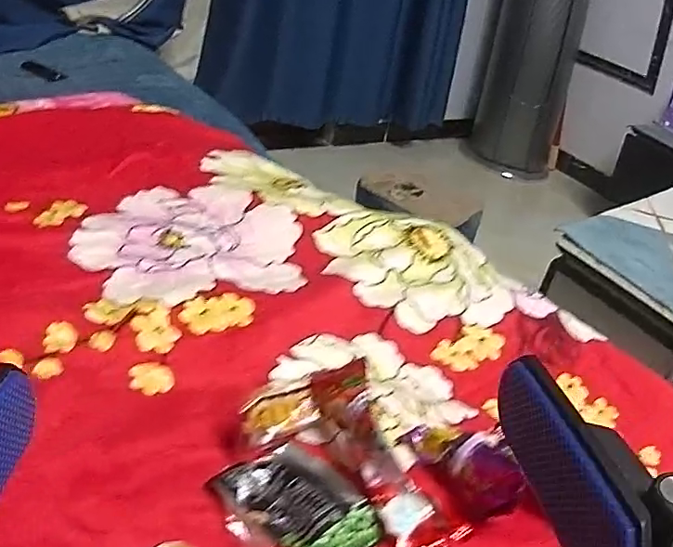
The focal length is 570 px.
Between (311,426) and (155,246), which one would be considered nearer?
(311,426)

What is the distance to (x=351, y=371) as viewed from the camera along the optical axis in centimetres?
28.4

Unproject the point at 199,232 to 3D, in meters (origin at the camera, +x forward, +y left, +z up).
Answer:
(0.423, 0.103, 0.030)

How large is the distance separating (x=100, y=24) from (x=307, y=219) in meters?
1.18

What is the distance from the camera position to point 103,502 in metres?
0.21

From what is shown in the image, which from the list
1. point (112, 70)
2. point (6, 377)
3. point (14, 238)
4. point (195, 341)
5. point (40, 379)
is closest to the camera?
point (6, 377)

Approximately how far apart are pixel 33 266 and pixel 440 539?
0.29 meters

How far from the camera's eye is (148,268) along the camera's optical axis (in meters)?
0.37

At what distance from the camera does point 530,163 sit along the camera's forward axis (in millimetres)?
2433

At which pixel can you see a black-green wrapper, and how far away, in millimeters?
(297, 506), 227 millimeters

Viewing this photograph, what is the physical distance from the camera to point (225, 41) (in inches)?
67.96

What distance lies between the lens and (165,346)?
1.026 ft

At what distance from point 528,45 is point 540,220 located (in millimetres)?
734

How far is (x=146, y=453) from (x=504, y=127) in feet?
7.79

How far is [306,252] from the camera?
0.43 meters

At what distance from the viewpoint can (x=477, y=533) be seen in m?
0.24

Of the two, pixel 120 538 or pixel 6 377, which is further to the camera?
pixel 120 538

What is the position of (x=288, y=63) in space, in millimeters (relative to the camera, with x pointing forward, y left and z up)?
(1899, 159, 730)
